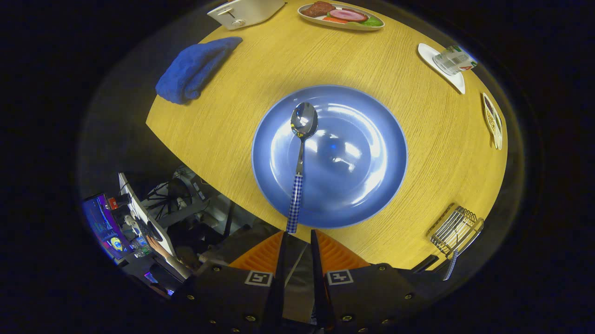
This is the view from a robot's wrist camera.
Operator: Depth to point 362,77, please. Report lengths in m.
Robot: Looks like 0.174 metres.
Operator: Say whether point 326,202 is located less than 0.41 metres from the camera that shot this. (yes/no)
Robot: yes
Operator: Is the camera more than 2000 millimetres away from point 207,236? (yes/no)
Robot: no
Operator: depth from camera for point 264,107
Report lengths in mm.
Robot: Around 209 millimetres.
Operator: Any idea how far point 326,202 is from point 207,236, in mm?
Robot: About 913 millimetres, straight-line.
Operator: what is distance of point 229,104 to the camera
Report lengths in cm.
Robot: I'd estimate 21.6 centimetres.
